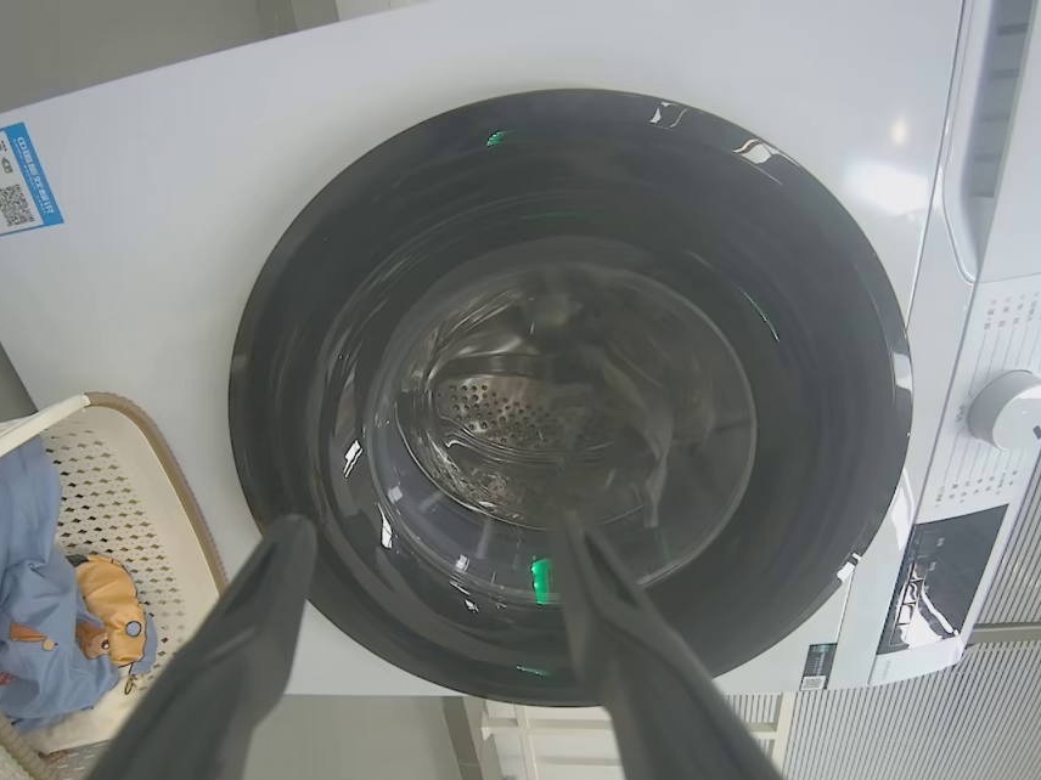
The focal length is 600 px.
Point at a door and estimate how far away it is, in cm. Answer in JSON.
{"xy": [304, 363], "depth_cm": 40.1}
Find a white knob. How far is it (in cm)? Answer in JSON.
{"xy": [1007, 410], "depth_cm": 40.3}
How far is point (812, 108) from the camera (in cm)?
32.8
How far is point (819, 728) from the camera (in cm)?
161.3
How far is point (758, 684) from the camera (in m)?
0.546
